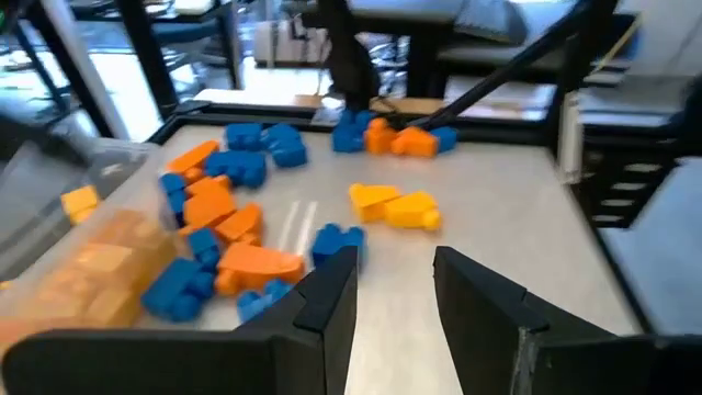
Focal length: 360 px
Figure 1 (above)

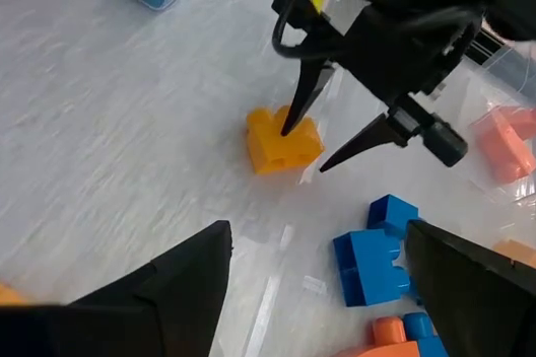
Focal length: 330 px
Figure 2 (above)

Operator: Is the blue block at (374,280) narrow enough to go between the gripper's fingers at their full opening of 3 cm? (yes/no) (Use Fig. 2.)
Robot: no
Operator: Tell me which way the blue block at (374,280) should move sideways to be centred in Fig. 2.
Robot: left
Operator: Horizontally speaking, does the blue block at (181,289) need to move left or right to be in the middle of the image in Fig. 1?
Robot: right
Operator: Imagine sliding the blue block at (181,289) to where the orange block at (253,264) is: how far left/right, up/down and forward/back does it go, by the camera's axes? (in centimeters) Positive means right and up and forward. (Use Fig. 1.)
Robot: [+7.2, +2.4, +2.6]
